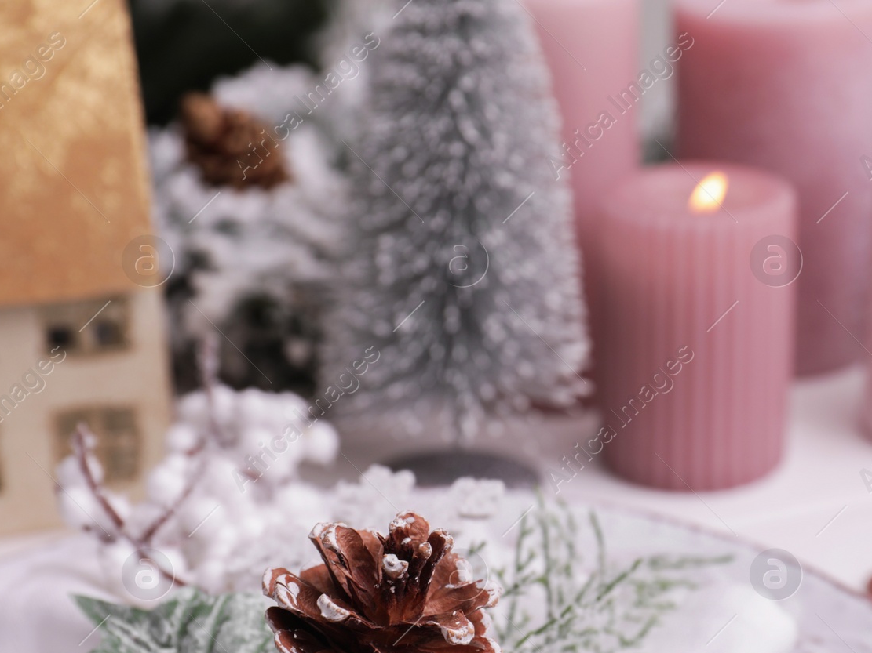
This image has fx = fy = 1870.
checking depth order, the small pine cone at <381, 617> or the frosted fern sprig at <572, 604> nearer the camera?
The small pine cone
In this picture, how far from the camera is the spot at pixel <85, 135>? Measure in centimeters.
Around 51.4 centimeters
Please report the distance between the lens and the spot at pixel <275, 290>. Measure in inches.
Around 23.8 inches
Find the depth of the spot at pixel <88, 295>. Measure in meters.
Around 0.525 meters
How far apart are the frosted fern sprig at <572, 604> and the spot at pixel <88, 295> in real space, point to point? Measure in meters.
Around 0.199 meters
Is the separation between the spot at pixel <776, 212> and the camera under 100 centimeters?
Yes
